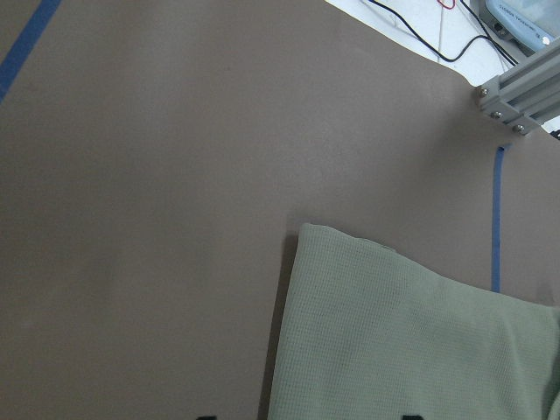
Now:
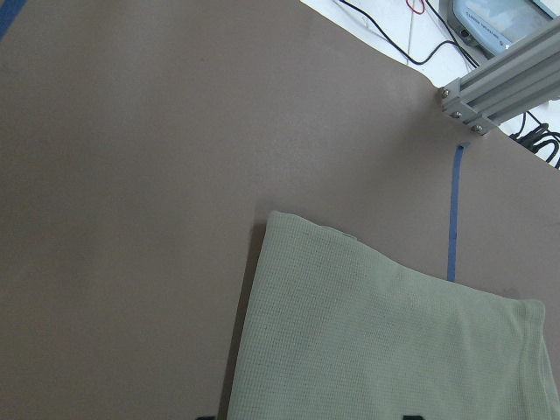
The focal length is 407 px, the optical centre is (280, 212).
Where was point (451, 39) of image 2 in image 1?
[484, 34]
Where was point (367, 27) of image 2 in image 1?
[395, 25]
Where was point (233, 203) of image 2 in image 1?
[264, 216]
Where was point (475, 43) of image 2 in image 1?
[510, 36]
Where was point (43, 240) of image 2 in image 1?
[73, 260]
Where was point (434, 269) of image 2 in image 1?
[477, 280]
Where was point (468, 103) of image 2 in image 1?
[509, 102]
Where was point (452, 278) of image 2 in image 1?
[497, 289]
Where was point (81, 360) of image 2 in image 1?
[113, 385]
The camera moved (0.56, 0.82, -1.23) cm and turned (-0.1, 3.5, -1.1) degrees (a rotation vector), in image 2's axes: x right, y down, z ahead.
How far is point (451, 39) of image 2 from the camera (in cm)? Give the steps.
Same point in image 1: (484, 34)
Lens distortion: small
Without the rotation = (484, 34) rotated by (0.1, -3.5, 1.1) degrees = (457, 42)
Disparity in x = 457 - 451 = 6 px, too small to triangulate
Estimated depth: about 69.3 cm
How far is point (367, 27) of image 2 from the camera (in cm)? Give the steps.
Same point in image 1: (395, 25)
Lens distortion: small
Without the rotation = (395, 25) rotated by (0.1, -3.5, 1.1) degrees = (372, 29)
Disparity in x = 372 - 367 = 5 px, too small to triangulate
Estimated depth: about 59.4 cm
